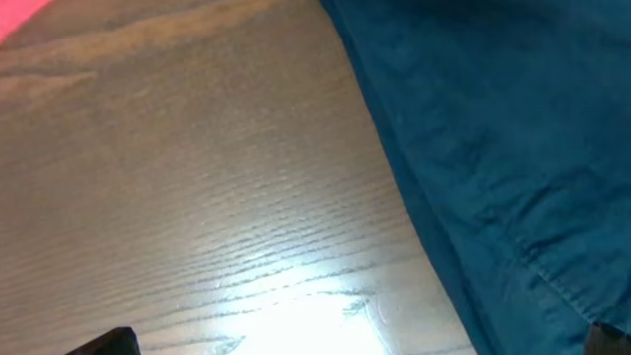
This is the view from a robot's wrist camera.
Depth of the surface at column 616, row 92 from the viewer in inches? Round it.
9
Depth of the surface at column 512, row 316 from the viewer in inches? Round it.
10
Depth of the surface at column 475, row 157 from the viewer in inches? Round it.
9
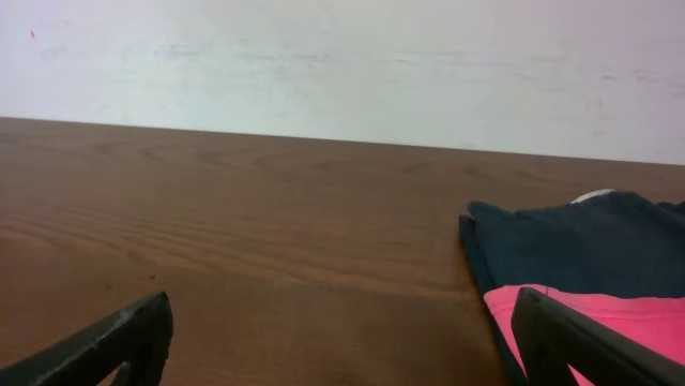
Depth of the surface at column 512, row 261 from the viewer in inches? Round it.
12
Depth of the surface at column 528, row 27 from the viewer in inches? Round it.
19
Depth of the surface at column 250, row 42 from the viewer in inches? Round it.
22
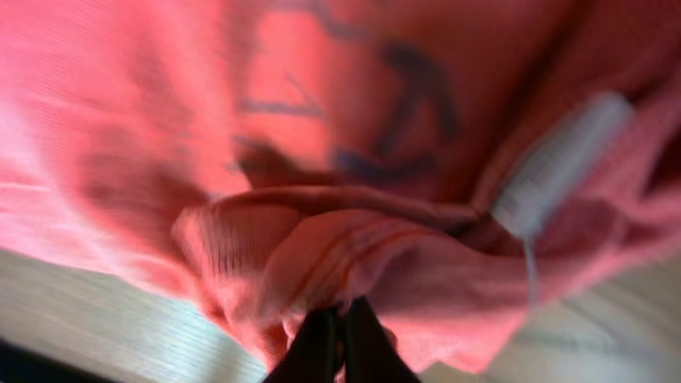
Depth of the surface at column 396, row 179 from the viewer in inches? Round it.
6
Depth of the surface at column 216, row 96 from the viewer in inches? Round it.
5
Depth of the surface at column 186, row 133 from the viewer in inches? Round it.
6
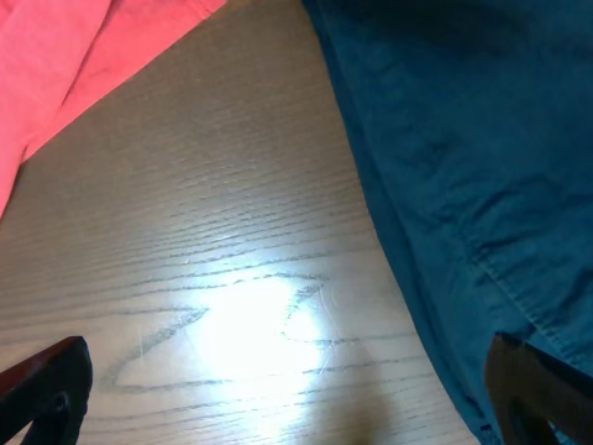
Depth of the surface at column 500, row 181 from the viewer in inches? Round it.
9
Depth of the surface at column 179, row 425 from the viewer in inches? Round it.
12
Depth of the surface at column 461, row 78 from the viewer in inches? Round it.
9
